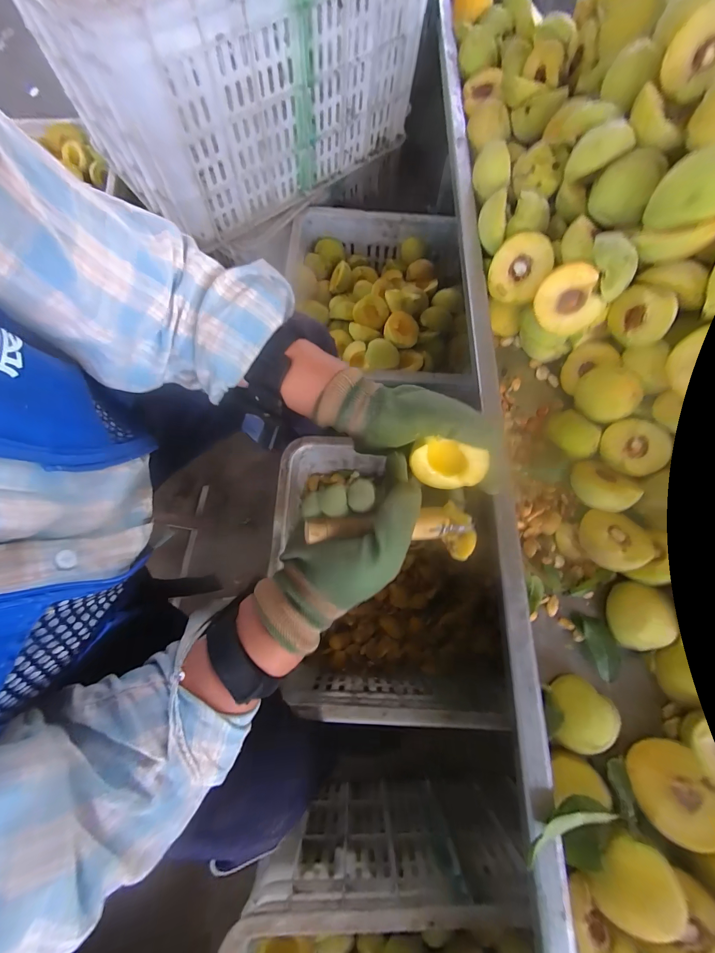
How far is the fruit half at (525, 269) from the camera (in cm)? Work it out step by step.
Edge pixels: (523, 232), (523, 305)
True size ≈ 8.0 cm
Size in the image = 305 − 232 = 73 px
Focal length ≈ 340 px
Depth = focal length × true size / size in the image = 340 × 8.0 / 73 = 37.3 cm
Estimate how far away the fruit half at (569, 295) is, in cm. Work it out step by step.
Edge pixels: (570, 262), (570, 337)
True size ≈ 7.4 cm
Size in the image = 337 − 262 = 75 px
Depth = focal length × true size / size in the image = 340 × 7.4 / 75 = 33.5 cm
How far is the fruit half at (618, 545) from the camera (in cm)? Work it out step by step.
Edge pixels: (578, 541), (653, 541)
True size ≈ 7.1 cm
Size in the image = 653 − 578 = 75 px
Depth = focal length × true size / size in the image = 340 × 7.1 / 75 = 32.2 cm
